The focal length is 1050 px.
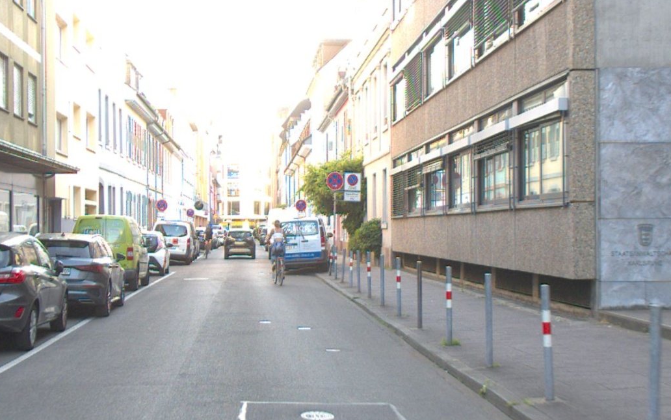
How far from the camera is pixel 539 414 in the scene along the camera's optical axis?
28.3 ft

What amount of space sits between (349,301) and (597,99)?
27.1 ft

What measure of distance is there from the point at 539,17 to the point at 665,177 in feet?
12.0

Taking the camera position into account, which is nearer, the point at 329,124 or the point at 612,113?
the point at 612,113

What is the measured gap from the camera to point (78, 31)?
3956 cm

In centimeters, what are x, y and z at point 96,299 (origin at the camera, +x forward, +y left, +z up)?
(1813, 417, -148)

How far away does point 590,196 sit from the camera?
16.2 meters

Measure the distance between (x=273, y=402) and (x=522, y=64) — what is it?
1139 cm

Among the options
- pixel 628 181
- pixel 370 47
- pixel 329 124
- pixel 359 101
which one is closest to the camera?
pixel 628 181

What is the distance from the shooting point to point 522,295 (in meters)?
20.8

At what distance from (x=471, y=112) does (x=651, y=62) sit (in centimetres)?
782

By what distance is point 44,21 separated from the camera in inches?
1289

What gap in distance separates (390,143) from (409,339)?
23061 millimetres

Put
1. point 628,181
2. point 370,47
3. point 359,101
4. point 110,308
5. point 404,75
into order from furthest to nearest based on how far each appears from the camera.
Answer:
point 359,101, point 370,47, point 404,75, point 110,308, point 628,181

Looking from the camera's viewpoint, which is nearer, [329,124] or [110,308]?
[110,308]

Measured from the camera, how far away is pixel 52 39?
33.1m

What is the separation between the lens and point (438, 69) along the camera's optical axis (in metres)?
28.3

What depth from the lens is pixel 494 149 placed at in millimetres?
21352

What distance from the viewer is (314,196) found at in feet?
153

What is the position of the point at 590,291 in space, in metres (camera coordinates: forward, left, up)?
(16.68, -4.01, -1.22)

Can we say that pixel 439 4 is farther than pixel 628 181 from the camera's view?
Yes

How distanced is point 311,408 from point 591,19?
923cm

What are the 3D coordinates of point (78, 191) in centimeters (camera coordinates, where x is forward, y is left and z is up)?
(3945, 971, 65)
